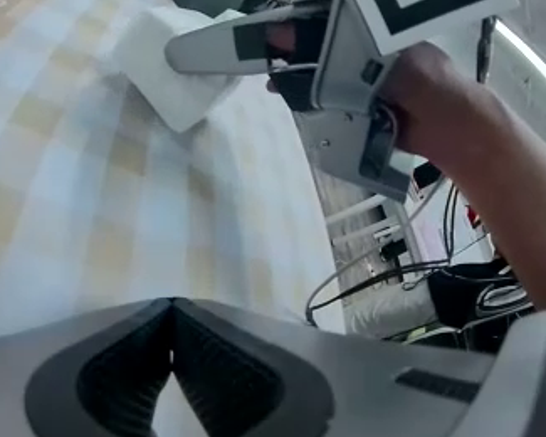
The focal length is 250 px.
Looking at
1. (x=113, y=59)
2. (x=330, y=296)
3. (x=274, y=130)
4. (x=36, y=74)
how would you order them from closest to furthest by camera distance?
(x=36, y=74) → (x=113, y=59) → (x=330, y=296) → (x=274, y=130)

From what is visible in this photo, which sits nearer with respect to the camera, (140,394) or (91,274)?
(140,394)

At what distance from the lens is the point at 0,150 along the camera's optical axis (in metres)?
0.082

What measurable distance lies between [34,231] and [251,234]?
0.606 ft

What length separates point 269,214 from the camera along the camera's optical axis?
0.948 feet

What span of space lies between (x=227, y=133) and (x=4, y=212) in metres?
0.238

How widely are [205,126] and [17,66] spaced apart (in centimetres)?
18.7

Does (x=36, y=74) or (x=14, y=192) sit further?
(x=36, y=74)

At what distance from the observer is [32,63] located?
105 mm

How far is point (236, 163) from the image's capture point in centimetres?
27.0

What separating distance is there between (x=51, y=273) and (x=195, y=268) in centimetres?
9.9

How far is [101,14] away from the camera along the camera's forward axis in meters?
0.177

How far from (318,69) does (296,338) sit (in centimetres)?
11.2

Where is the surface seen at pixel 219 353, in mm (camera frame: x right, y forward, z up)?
(-15, 82, -46)

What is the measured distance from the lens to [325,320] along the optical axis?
1.022 feet

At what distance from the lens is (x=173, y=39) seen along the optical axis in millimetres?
130

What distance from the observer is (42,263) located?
0.305 feet

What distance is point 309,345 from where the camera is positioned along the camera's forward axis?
0.081 m

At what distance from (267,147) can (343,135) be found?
0.693 ft

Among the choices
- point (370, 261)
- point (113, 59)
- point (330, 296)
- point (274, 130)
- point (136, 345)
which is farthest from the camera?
point (370, 261)

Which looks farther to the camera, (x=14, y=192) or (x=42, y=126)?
(x=42, y=126)

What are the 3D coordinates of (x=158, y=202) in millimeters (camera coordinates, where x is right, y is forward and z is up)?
(-80, 169, 10)

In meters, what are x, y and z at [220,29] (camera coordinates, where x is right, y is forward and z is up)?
(-0.022, 0.118, 0.105)
